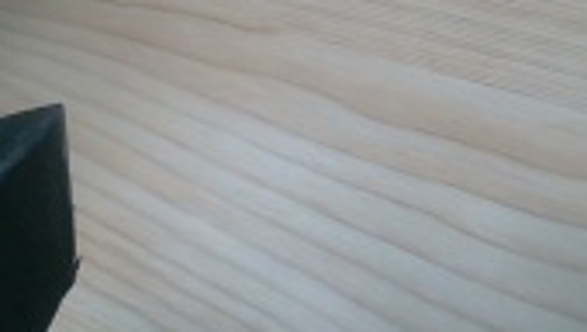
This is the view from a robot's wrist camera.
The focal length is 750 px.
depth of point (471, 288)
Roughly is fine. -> around 14 centimetres
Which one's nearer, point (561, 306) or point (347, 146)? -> point (561, 306)
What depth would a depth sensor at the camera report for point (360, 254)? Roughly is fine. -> around 15 centimetres
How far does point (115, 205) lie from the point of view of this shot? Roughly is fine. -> around 17 centimetres
